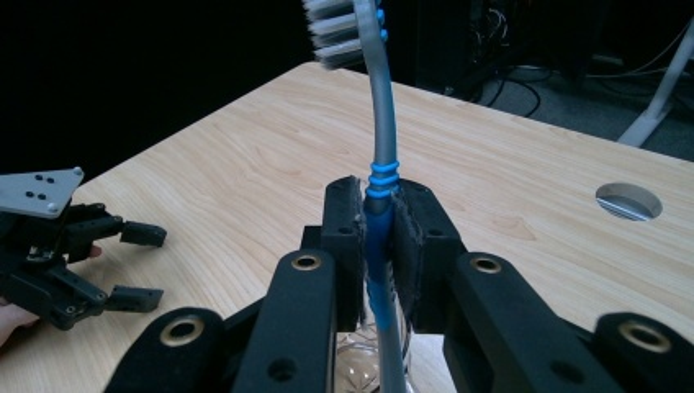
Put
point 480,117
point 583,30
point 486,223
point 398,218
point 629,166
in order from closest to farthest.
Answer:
point 398,218
point 486,223
point 629,166
point 480,117
point 583,30

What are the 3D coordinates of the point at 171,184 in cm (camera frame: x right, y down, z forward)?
(-22.5, -1.5, 45.4)

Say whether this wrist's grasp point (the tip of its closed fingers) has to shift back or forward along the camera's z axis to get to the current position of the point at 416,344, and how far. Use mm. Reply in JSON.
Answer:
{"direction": "forward", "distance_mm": 148}

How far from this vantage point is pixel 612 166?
357 mm

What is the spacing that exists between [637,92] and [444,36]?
2.888 ft

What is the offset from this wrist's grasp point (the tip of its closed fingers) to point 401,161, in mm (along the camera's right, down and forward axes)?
(55, -47, 301)

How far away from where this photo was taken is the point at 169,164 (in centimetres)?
48.8

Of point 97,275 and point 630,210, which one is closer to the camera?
point 630,210

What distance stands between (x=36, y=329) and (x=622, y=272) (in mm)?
503

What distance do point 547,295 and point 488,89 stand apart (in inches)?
63.55

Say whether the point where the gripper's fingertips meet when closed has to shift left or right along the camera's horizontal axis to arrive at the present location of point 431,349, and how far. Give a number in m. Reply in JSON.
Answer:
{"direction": "right", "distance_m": 0.052}

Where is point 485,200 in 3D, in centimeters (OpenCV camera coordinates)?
(13.7, 0.4, 35.1)

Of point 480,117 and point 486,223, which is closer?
point 486,223

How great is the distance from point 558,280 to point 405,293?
0.250 m

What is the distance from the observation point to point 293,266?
7.1 cm

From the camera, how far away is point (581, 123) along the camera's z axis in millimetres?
1407

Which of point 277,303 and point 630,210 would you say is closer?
point 277,303

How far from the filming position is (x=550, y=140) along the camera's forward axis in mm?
400

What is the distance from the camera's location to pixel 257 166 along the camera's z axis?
0.454 meters

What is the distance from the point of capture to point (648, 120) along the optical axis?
4.215 feet

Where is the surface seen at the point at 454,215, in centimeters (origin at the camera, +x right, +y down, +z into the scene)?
(10.4, 1.8, 34.3)

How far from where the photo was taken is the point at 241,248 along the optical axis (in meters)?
0.357

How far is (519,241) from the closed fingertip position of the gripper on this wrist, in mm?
246

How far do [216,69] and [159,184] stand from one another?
15.71 inches

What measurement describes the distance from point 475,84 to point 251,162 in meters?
1.369

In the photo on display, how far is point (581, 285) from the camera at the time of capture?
0.273 m

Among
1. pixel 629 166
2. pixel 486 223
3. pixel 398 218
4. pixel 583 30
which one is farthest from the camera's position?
pixel 583 30
